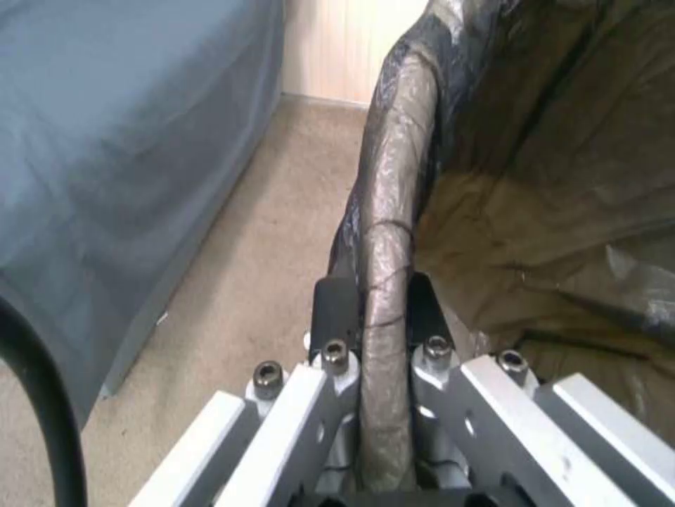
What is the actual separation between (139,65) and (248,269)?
1.038ft

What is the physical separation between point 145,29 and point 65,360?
1.254 ft

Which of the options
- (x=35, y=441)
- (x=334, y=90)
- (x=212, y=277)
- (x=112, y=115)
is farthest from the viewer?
(x=334, y=90)

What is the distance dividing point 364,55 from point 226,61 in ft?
1.57

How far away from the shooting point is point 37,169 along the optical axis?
32.7cm

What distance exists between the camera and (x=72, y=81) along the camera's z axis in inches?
16.52

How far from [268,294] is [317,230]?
0.532 ft

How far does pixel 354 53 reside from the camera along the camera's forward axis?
3.109 feet

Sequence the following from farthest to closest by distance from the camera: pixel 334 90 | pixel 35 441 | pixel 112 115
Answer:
pixel 334 90 → pixel 35 441 → pixel 112 115

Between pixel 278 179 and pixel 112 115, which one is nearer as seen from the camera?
pixel 112 115

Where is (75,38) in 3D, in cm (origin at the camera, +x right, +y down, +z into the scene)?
(-38.0, -23.7, 49.0)

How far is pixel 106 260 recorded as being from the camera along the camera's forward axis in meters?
0.39

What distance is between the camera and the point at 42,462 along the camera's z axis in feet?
1.56

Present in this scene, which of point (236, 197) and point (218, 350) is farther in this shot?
point (236, 197)

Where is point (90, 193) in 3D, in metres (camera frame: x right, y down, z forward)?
(-0.260, -0.050, 0.356)

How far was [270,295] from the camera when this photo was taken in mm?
640

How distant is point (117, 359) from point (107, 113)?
0.911 feet

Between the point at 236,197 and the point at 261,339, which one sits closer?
the point at 261,339

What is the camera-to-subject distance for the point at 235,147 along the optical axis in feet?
2.13

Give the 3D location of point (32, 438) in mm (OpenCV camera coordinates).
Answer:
(-441, 196, 489)

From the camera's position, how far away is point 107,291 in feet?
1.28

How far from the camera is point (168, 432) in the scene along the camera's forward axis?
1.685 ft

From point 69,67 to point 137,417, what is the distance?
0.38 m
